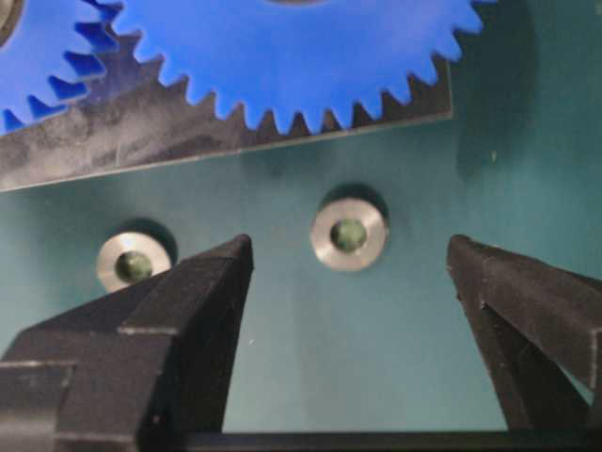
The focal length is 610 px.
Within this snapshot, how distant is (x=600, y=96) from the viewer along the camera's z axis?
190 millimetres

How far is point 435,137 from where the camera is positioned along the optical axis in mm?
195

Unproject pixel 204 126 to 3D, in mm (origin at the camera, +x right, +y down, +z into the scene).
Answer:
(-26, -30, 170)

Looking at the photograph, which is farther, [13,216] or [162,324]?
[13,216]

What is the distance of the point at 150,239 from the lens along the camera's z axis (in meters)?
0.201

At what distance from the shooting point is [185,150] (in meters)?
0.172

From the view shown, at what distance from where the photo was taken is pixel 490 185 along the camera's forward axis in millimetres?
199

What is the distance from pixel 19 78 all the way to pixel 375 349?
0.478ft

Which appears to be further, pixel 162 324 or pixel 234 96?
pixel 234 96

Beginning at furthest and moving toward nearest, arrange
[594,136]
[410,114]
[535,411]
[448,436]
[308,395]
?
1. [308,395]
2. [594,136]
3. [410,114]
4. [535,411]
5. [448,436]

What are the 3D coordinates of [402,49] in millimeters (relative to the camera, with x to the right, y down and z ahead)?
(21, -37, 124)

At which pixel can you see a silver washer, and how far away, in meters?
[350,234], 0.205 meters

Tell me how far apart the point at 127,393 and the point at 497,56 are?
15.7 centimetres

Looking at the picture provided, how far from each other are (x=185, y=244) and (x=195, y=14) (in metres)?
0.098

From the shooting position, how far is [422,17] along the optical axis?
122mm

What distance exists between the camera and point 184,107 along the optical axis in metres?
0.169

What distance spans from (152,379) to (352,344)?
0.146m

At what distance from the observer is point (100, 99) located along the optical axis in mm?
168
